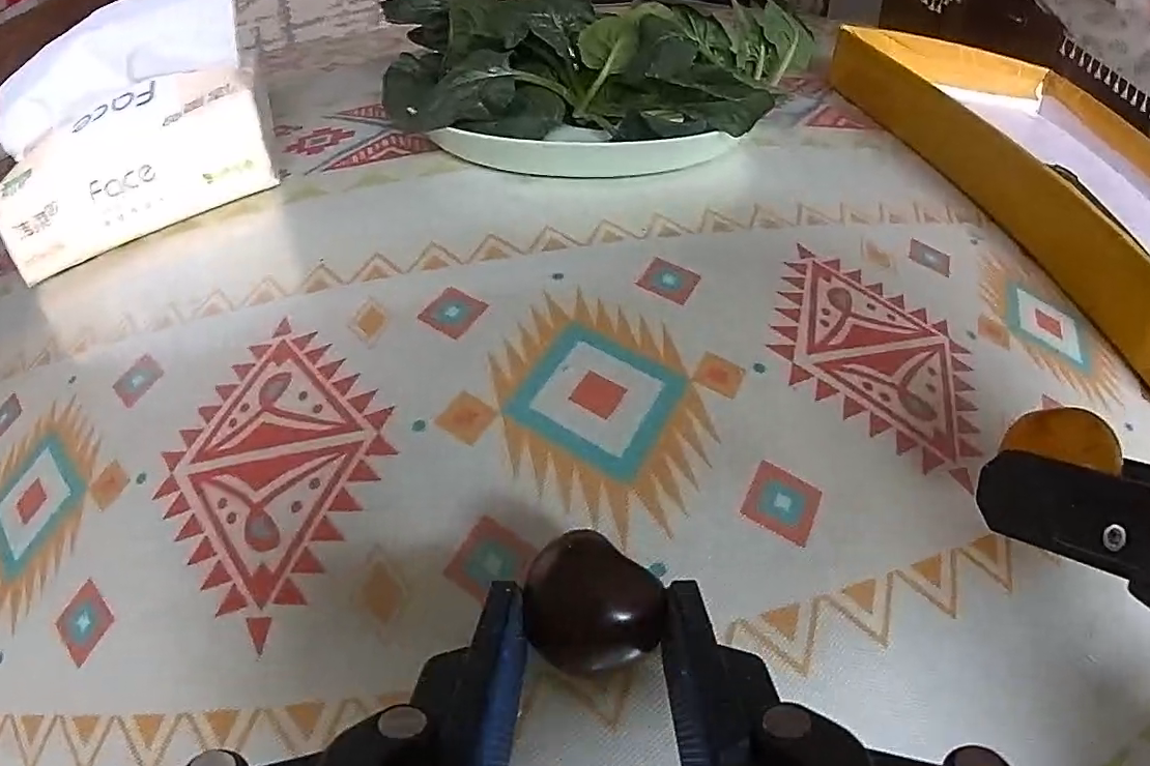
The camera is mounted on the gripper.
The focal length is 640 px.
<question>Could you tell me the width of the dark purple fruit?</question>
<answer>Roughly 3 centimetres.</answer>
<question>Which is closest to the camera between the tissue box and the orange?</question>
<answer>The orange.</answer>
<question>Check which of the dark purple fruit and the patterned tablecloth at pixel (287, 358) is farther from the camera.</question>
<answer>The patterned tablecloth.</answer>
